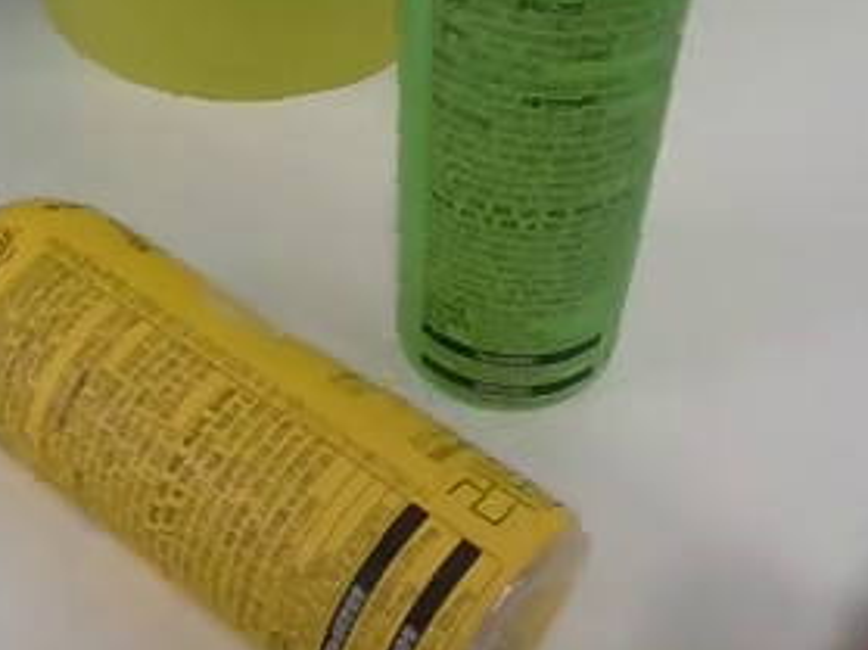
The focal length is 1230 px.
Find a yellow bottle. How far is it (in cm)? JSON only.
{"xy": [356, 542], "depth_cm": 24.1}
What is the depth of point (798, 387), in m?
0.346
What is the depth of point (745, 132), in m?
0.416
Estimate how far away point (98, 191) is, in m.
0.391
